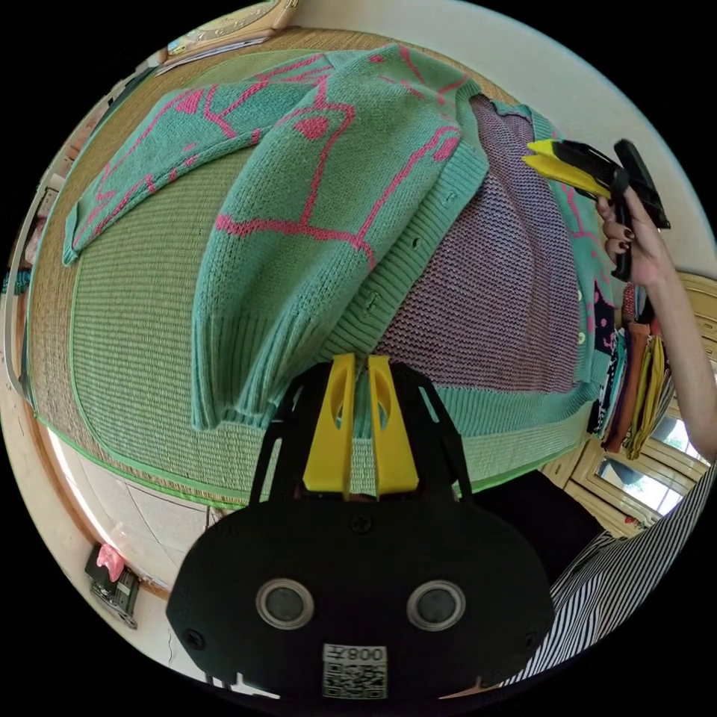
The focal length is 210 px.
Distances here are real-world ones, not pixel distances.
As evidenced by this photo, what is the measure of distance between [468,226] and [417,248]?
0.234ft

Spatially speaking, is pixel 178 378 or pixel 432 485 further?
pixel 178 378

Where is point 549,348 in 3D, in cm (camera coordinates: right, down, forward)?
(26.0, -2.4, 22.2)

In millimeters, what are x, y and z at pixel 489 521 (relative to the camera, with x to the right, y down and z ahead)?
(37, 45, 45)

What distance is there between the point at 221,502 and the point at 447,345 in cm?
27.9

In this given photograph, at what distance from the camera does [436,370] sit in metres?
0.183

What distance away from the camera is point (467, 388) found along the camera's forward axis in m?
0.198

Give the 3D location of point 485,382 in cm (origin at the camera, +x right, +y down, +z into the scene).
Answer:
(13.3, 1.8, 20.2)

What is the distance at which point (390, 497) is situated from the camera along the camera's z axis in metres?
0.062

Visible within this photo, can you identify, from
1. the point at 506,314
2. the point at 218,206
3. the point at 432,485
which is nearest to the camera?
the point at 432,485

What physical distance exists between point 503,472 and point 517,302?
10.00 inches

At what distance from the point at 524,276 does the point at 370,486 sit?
28.2cm

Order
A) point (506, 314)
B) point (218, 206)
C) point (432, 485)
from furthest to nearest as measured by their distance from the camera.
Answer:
point (506, 314), point (218, 206), point (432, 485)

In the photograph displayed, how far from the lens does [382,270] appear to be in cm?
14.0

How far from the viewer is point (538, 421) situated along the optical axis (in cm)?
26.1

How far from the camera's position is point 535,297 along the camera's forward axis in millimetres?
195

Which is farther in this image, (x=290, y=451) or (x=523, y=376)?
(x=523, y=376)

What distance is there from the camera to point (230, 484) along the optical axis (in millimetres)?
165

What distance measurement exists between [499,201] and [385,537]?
0.916ft

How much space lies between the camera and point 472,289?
0.569ft

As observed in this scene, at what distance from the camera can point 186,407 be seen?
146 millimetres

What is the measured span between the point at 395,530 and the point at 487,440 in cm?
25.0
